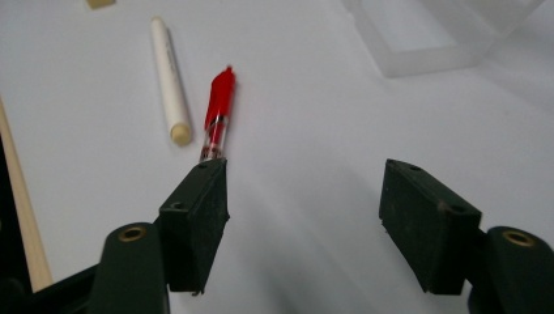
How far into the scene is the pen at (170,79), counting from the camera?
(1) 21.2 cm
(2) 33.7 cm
(1) 21.2 cm
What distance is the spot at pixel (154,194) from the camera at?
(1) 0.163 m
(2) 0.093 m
(1) 0.163 m
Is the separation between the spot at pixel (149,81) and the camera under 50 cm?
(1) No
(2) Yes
(2) Yes
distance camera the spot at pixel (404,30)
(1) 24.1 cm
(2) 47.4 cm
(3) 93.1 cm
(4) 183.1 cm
(1) 24.1 cm
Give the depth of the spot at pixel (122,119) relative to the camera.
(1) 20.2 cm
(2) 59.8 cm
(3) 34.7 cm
(1) 20.2 cm
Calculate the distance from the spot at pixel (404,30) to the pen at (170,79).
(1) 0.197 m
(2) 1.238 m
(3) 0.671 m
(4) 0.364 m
(1) 0.197 m
